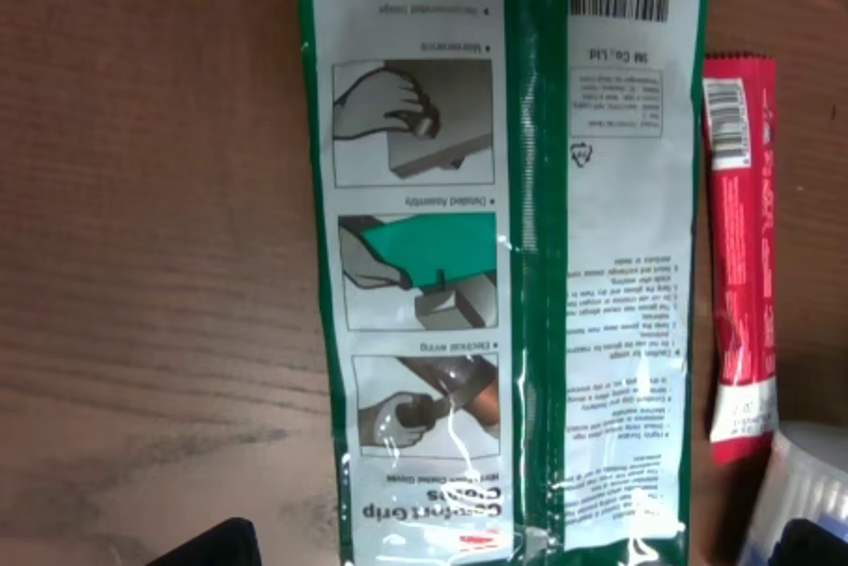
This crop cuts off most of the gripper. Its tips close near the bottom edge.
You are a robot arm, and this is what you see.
Does the red wrapper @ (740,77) lie left or right of the jaws? -> right
what's the in-plane offset to the green-and-white package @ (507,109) from the tool tip's line
(Unit: cm) Round it. Say it as you would aloud. -> zero centimetres left / five centimetres up
Should the gripper go up or down in the onboard camera view so it's aimed squarely at the red wrapper? -> up
